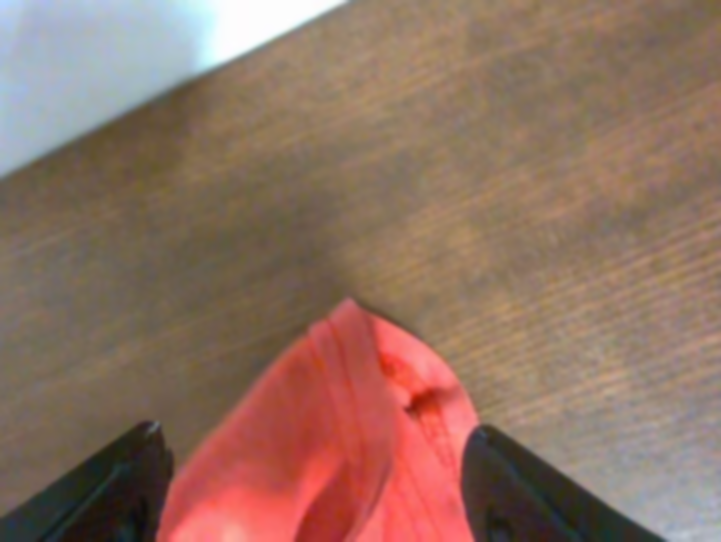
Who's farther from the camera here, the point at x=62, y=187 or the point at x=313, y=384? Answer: point at x=62, y=187
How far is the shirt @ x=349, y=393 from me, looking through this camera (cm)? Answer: 14.5
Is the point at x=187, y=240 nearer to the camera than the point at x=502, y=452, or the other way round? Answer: point at x=502, y=452
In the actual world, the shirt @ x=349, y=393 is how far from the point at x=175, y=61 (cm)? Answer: 12.5
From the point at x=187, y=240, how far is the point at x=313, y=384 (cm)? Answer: 6.6
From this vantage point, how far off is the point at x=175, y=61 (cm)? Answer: 16.1
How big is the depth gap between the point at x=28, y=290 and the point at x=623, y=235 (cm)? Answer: 3.1
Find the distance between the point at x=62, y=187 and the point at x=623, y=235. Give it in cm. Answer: 19.2
